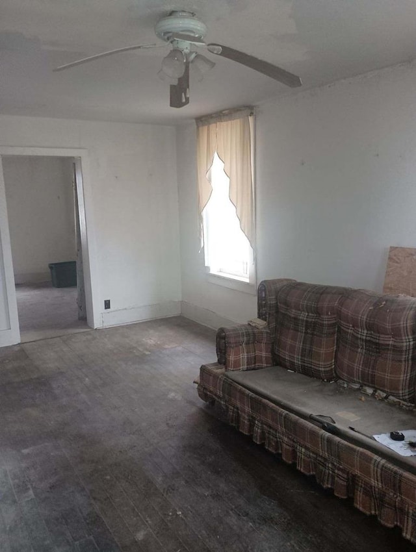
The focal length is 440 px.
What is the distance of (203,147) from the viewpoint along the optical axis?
4941 mm

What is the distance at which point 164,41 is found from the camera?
225 cm

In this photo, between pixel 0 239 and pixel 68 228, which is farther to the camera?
pixel 68 228

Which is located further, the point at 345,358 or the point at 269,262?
the point at 269,262

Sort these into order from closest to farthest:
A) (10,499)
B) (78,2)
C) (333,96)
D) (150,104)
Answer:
(78,2), (10,499), (333,96), (150,104)

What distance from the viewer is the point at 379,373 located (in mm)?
2525

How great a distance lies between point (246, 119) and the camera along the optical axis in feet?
14.0

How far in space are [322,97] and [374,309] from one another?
190cm

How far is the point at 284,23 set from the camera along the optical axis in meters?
2.22

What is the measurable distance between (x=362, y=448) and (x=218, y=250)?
10.9ft

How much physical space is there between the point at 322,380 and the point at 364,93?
82.4 inches

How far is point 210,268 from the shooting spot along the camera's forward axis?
17.4 ft

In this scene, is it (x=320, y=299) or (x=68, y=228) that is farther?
(x=68, y=228)

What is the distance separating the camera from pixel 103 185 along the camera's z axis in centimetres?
524

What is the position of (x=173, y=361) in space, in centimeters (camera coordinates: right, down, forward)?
(-34, 82, 429)

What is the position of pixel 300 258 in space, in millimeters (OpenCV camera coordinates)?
(833, -155, 3996)

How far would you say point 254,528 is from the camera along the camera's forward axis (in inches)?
82.0

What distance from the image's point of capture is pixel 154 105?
4.18 m

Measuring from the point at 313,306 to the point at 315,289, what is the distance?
150 mm

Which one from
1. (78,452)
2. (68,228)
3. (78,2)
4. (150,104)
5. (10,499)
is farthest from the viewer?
(68,228)

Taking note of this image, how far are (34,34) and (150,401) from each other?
2.55 meters

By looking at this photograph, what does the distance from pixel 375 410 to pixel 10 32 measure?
9.03 feet

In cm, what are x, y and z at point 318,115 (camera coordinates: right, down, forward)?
(91, -131, 364)
